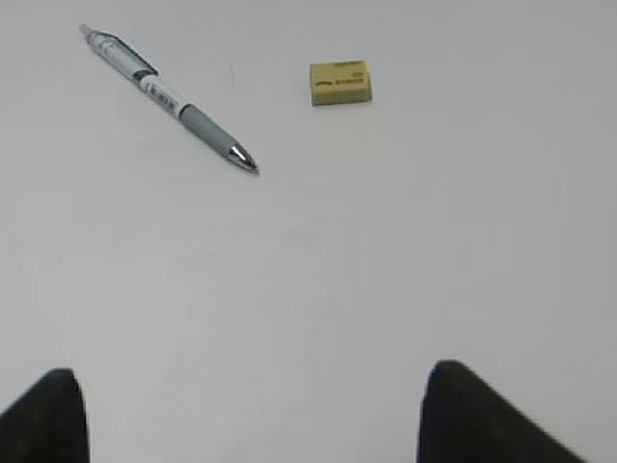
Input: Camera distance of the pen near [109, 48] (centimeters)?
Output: Approximately 42.8 cm
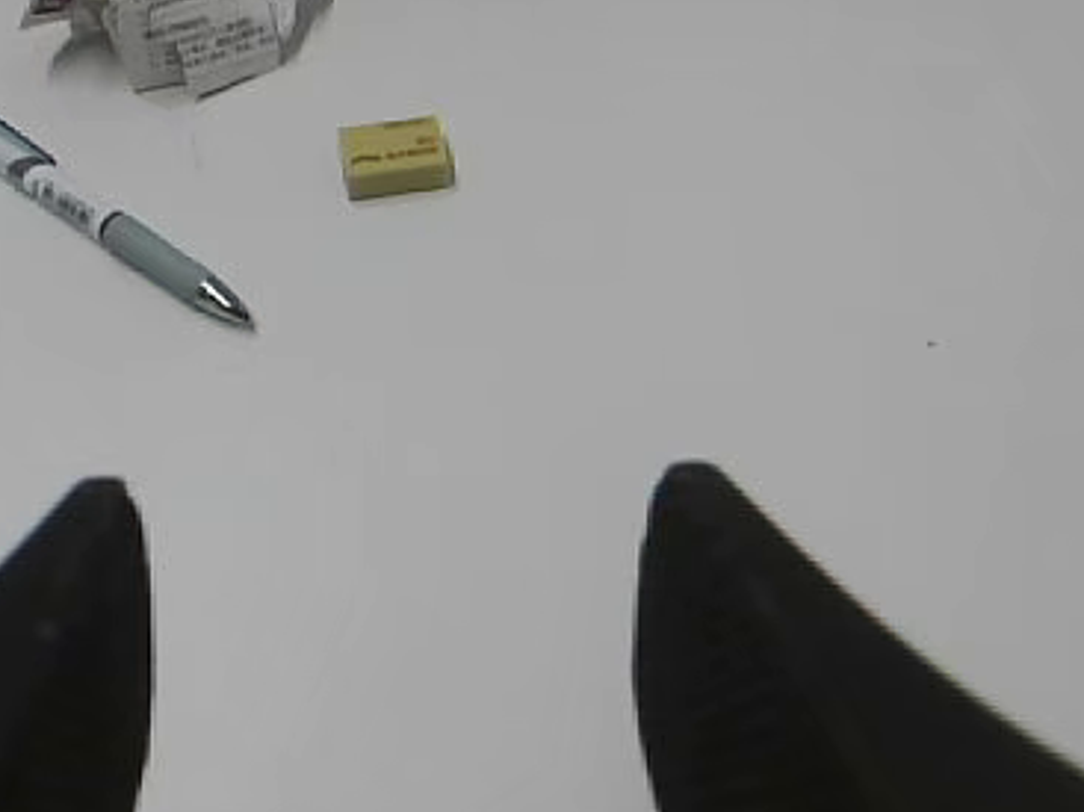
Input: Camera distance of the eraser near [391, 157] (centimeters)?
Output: Approximately 43.8 cm
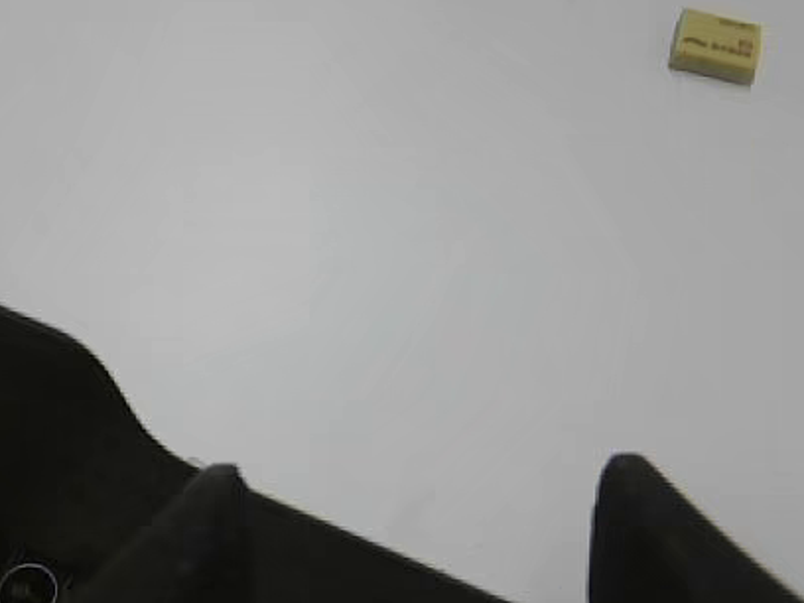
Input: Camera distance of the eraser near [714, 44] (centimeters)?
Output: Approximately 37.5 cm
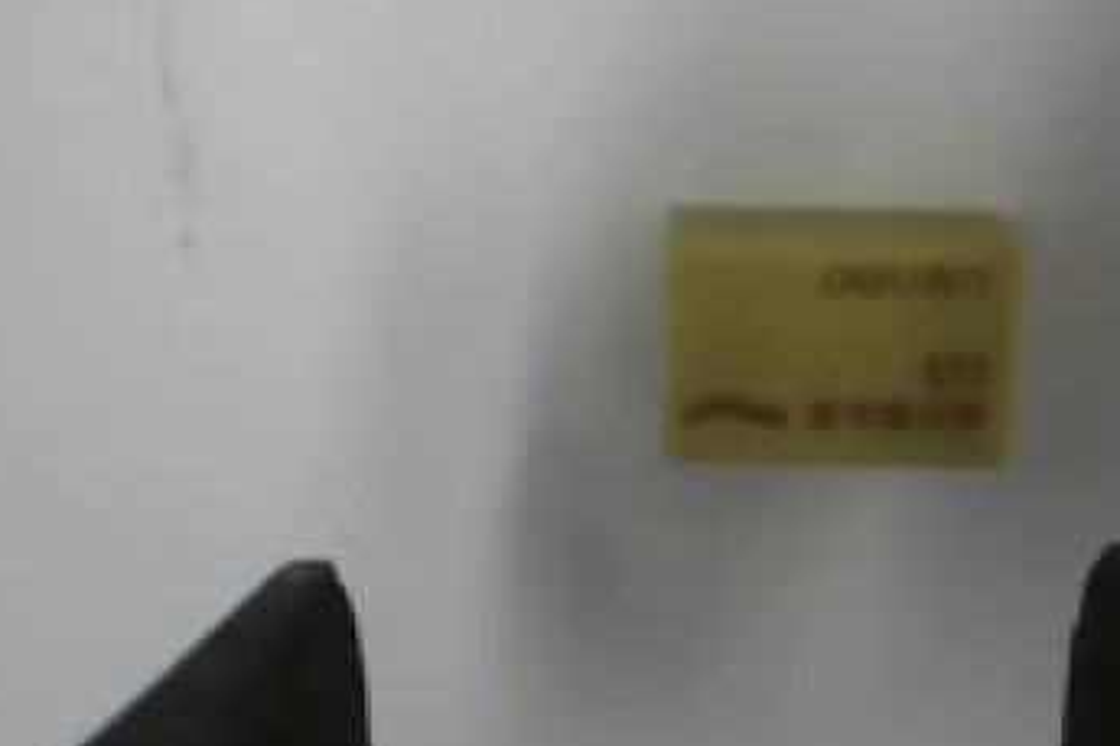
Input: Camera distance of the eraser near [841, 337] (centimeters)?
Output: Approximately 13.5 cm
